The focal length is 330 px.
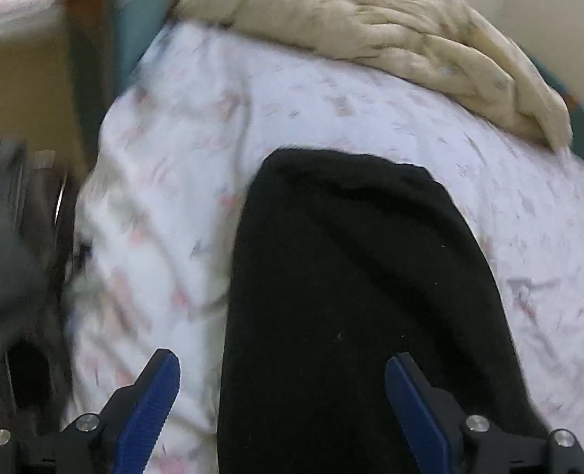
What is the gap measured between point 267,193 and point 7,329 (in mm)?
246

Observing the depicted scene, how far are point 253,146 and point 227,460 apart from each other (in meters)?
0.34

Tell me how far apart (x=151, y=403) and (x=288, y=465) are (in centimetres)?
15.0

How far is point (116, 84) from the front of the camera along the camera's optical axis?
35.3cm

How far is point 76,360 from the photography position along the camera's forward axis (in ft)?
0.62

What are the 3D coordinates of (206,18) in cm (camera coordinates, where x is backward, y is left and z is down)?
(-61.5, 18.4, -50.2)

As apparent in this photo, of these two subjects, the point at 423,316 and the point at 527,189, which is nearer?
the point at 423,316

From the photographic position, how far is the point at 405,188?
0.36 metres

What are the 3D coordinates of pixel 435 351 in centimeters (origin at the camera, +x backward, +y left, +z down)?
(-25.5, -12.6, 9.6)

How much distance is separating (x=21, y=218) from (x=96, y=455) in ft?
0.79

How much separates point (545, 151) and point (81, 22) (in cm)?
117.1

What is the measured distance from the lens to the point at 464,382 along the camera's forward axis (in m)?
0.24

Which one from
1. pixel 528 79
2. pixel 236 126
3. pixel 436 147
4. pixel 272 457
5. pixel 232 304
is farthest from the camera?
pixel 528 79

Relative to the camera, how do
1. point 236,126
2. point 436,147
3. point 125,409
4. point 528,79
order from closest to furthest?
point 125,409
point 236,126
point 436,147
point 528,79

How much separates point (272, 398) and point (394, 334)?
0.12 metres

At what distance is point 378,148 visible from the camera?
48.2 centimetres

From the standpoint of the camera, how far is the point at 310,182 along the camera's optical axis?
1.084 feet

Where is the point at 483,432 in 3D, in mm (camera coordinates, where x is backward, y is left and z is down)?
(-60, -47, 45)

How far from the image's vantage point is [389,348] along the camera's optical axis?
25.0cm

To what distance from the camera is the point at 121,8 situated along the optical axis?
27.8cm

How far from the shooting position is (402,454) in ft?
0.64

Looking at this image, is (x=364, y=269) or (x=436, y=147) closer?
(x=364, y=269)

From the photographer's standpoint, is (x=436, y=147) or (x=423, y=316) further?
(x=436, y=147)
